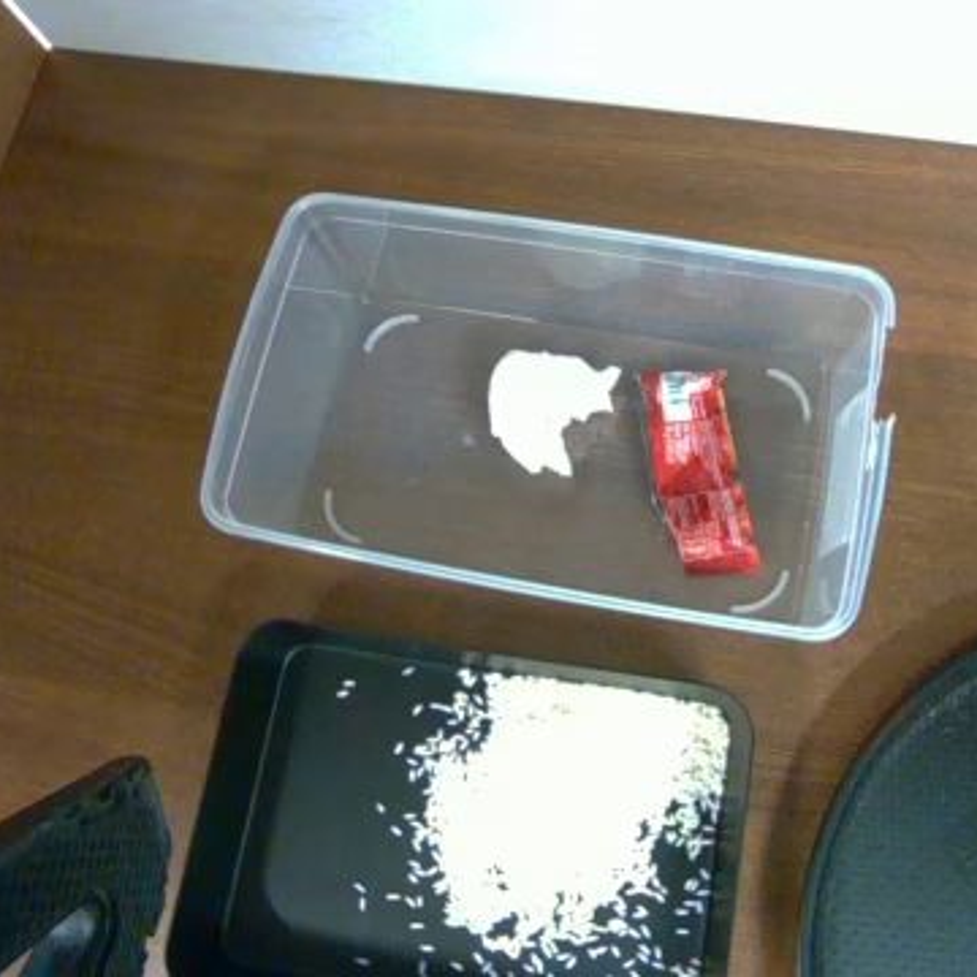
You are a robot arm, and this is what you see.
Which way should you move, and how far in each direction, so you point directly at the black tray located at (291, 839)? Answer in a sentence.
Move the gripper 16.6 centimeters to the left and 30.4 centimeters down.
sideways move needed to align with the red wrapper located at (696, 487)? Tell me briefly.
5.3 centimeters to the right, roughly.
Tell me the along-axis distance from the gripper's tips to the black tray located at (291, 839). Tell me briefly.
Something like 26.8 centimeters.
Along the gripper's axis, how far is the red wrapper located at (696, 487) ahead of the jaws? Tell me briefly.
Roughly 37.7 centimeters ahead of the tips.
